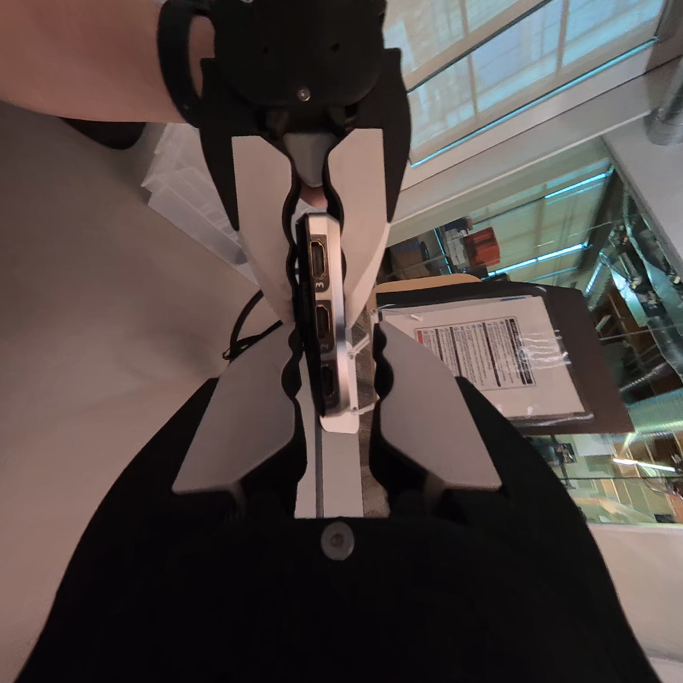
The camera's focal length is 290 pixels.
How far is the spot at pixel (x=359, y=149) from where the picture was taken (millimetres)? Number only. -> 130
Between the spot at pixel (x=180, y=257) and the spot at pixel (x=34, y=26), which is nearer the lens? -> spot at pixel (x=34, y=26)
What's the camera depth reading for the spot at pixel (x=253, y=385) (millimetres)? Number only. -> 90
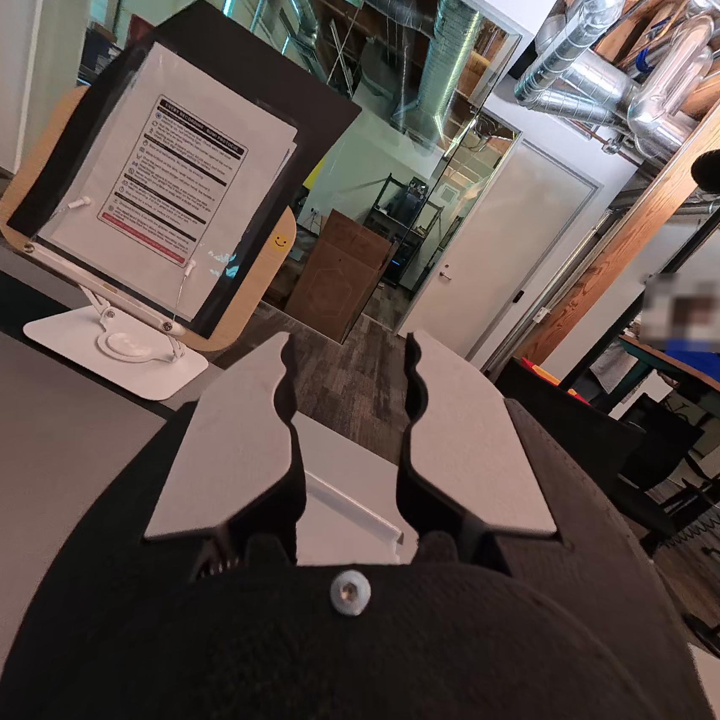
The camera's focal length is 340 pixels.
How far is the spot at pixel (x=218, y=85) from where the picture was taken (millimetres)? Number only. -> 427
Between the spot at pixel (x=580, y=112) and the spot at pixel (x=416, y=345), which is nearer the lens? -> spot at pixel (x=416, y=345)
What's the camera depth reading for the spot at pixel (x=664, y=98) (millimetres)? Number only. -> 2288
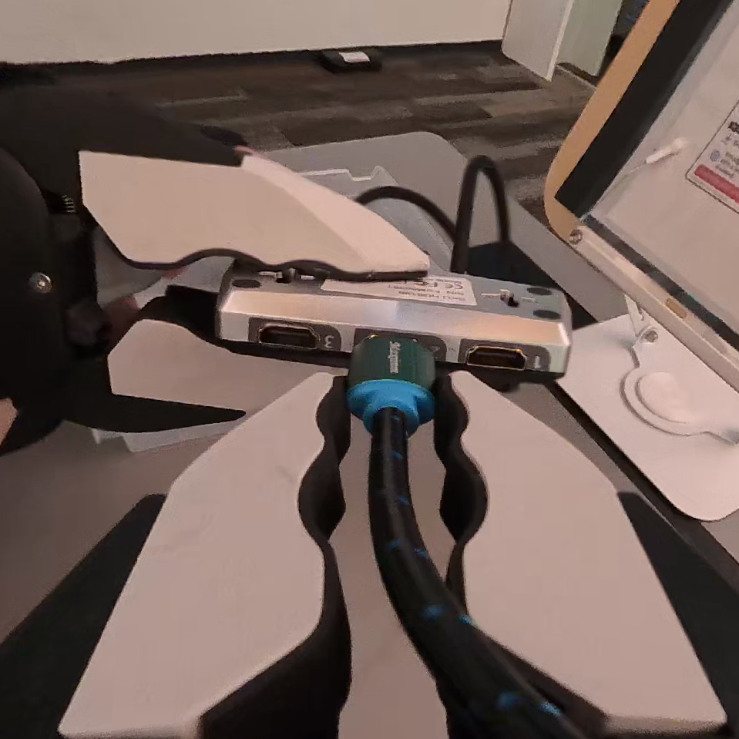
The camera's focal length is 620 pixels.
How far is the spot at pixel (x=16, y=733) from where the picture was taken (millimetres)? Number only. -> 62
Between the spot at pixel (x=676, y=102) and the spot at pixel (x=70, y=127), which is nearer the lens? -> spot at pixel (x=70, y=127)
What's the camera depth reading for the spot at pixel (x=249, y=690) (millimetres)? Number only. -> 65
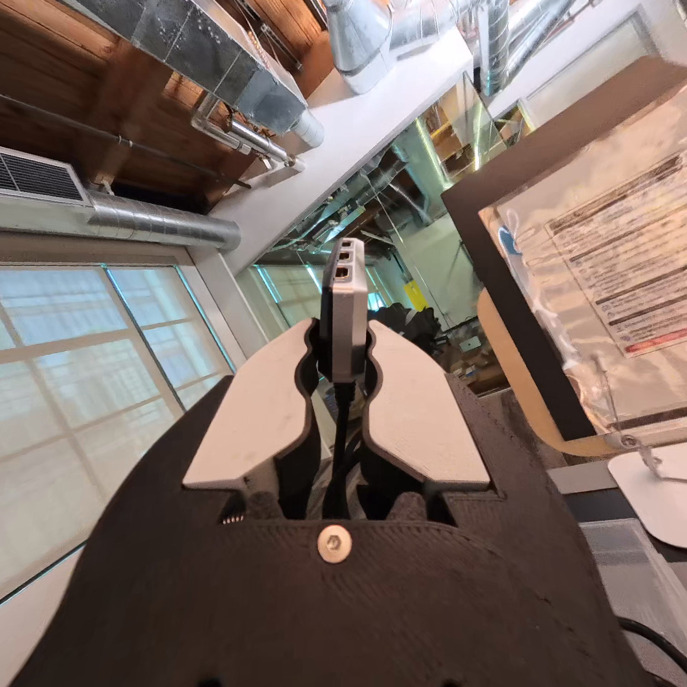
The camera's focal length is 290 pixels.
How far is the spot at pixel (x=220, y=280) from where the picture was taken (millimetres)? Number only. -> 3377
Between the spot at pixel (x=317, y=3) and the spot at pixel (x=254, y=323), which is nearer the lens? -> spot at pixel (x=317, y=3)
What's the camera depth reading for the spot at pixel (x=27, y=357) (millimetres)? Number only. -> 2033
